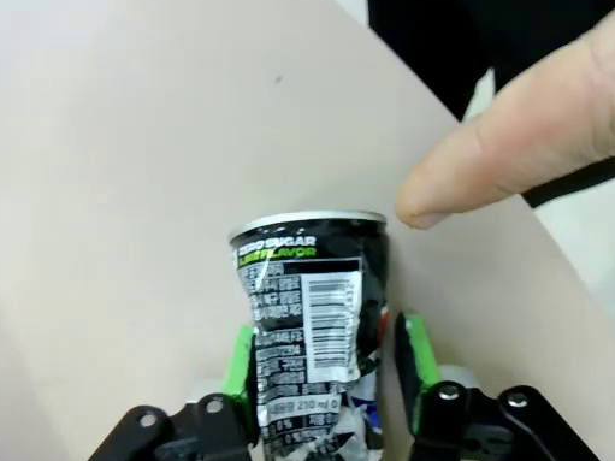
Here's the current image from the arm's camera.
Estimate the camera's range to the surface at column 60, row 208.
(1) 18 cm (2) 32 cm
(1)

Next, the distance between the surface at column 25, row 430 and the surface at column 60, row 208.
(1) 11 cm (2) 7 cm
(1)

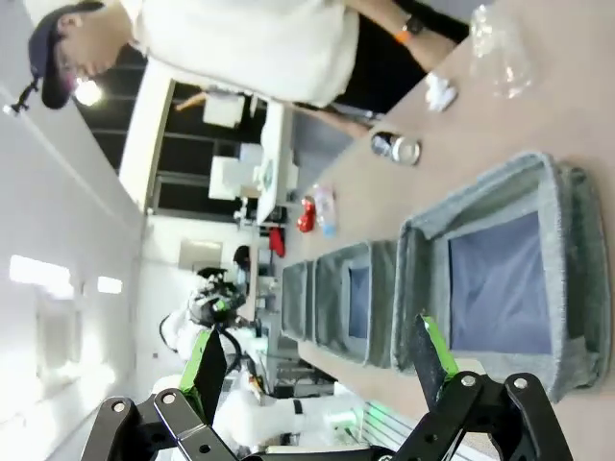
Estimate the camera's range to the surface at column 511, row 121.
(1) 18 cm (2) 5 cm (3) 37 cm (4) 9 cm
(3)

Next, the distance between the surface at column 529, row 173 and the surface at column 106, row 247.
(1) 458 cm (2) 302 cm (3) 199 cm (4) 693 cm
(1)

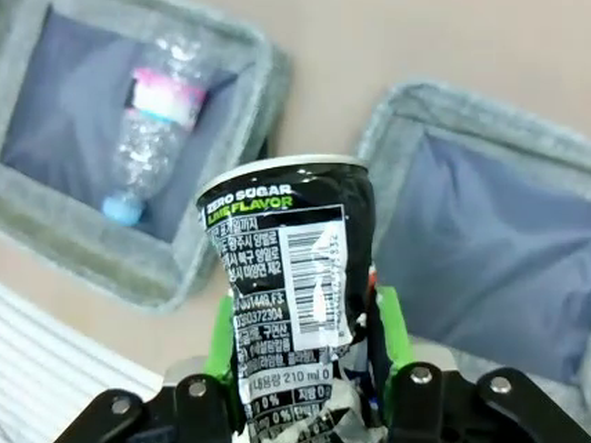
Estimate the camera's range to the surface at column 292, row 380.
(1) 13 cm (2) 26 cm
(1)

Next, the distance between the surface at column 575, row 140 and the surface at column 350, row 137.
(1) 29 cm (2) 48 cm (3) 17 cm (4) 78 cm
(3)

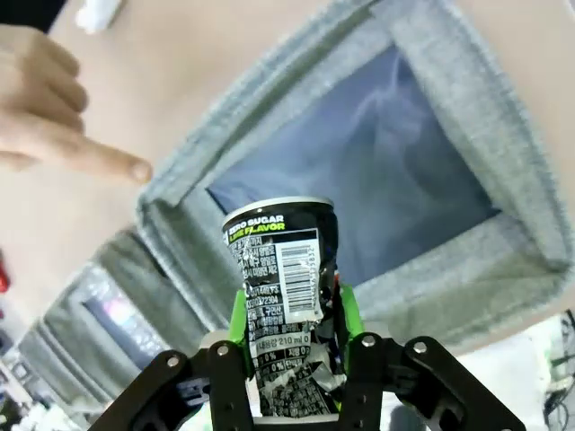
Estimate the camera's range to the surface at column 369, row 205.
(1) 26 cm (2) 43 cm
(1)

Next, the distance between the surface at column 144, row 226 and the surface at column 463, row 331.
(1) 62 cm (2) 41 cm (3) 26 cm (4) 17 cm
(3)

